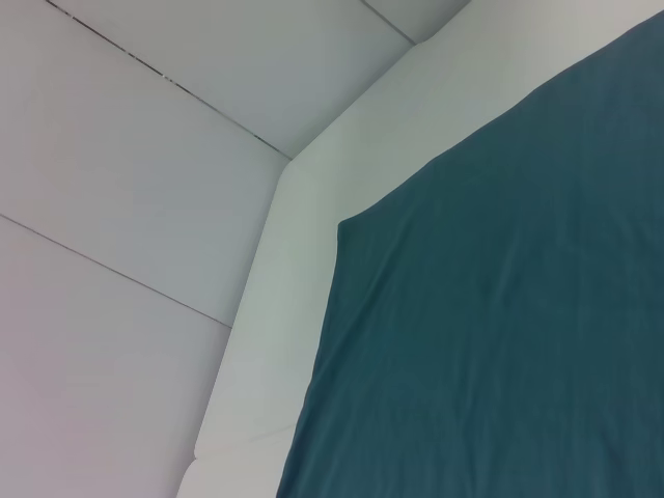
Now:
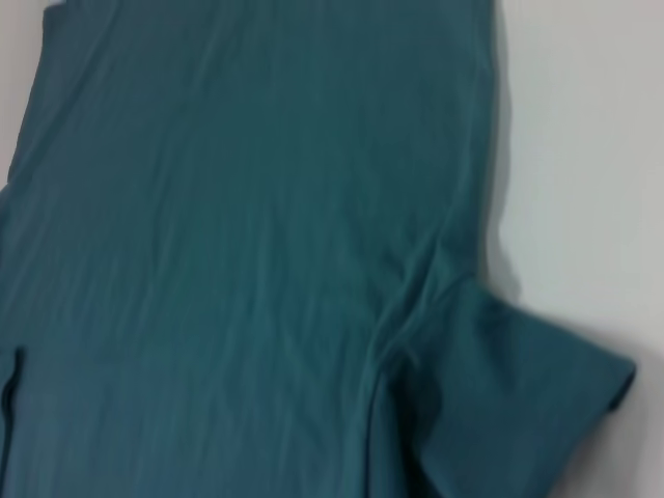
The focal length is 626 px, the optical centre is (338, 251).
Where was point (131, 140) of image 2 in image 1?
[432, 352]
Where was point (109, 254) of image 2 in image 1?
[421, 467]
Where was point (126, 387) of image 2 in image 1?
out of view
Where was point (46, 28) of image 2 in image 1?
[339, 240]
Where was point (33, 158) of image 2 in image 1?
[337, 359]
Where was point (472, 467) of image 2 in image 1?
out of view
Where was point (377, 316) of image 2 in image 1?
out of view
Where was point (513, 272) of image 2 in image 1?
out of view
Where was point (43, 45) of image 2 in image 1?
[337, 254]
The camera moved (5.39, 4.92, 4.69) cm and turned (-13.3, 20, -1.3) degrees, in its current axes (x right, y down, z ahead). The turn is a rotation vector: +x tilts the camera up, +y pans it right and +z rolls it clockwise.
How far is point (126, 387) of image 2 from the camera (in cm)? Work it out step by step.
Same point in image 1: out of view, so can't triangulate
Depth by eye ≈ 40.2 cm
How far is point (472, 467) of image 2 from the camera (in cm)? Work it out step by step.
Same point in image 1: out of view, so can't triangulate
Depth by eye ≈ 24.8 cm
